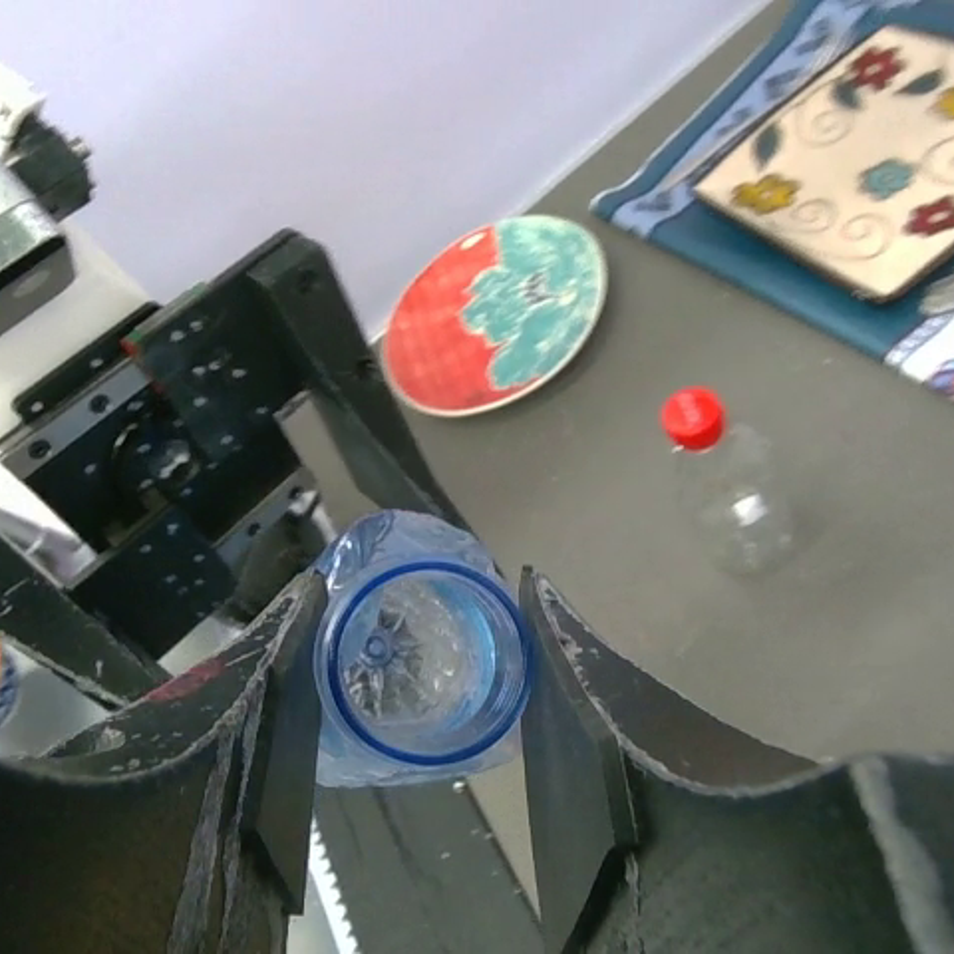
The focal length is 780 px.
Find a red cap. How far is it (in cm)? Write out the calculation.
Pixel: (692, 416)
Edge pixels: (660, 419), (724, 419)
Size in the image = 724 - 660 = 64 px
Physical size: about 3.1 cm
Distance from the camera = focal length * physical size / size in the image = 780 * 3.1 / 64 = 37.8 cm
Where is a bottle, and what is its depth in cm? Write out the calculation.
Pixel: (422, 646)
Edge pixels: (423, 515), (423, 780)
Size in the image = 780 - 515 = 265 px
Physical size: about 4.7 cm
Distance from the camera = focal length * physical size / size in the image = 780 * 4.7 / 265 = 13.8 cm
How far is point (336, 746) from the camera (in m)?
0.132
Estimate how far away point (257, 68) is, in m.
0.651
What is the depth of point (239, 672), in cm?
9.5
